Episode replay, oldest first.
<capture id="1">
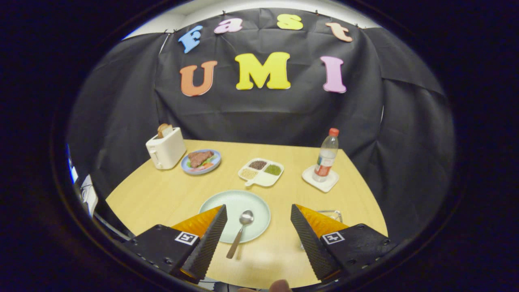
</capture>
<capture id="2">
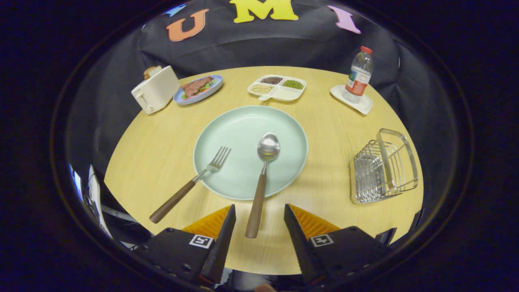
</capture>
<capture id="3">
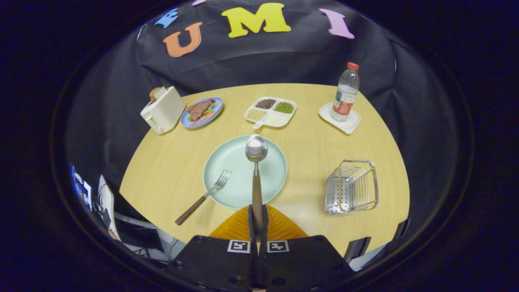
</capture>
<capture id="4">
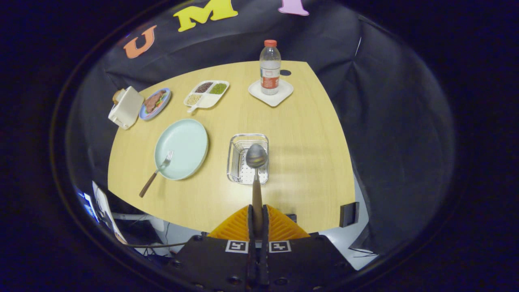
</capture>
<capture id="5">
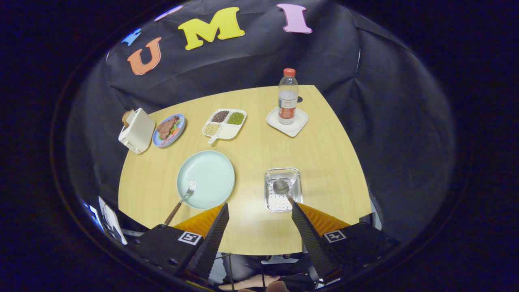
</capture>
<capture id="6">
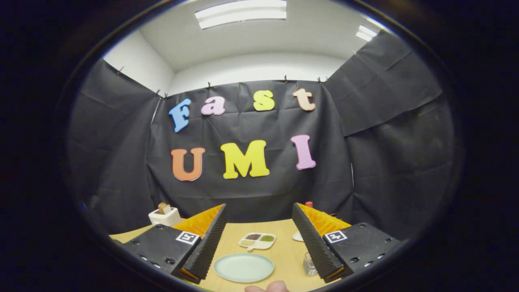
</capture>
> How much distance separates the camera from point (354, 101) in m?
0.880 m
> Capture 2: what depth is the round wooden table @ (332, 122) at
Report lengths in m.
0.281 m
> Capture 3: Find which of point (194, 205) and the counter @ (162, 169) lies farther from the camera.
the counter @ (162, 169)
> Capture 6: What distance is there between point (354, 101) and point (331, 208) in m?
1.089 m
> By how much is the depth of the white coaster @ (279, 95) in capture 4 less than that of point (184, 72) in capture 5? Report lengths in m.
0.133 m
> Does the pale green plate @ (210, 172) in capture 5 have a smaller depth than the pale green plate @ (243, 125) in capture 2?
no
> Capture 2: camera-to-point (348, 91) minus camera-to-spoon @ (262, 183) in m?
0.111 m
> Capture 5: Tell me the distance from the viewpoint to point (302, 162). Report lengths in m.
0.387 m
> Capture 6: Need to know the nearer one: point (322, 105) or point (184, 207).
point (184, 207)
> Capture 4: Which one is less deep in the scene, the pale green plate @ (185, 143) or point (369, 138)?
the pale green plate @ (185, 143)
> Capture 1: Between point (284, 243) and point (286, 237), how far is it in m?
0.025 m
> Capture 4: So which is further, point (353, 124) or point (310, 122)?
point (353, 124)
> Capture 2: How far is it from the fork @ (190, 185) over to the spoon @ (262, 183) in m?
0.104 m
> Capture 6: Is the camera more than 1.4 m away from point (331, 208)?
no
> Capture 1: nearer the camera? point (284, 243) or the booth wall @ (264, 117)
point (284, 243)
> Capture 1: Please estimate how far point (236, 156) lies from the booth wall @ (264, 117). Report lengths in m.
0.347 m
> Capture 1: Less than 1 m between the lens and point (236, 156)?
yes
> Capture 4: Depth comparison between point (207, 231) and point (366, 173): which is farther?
point (366, 173)
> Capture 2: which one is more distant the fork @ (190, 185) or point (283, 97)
point (283, 97)
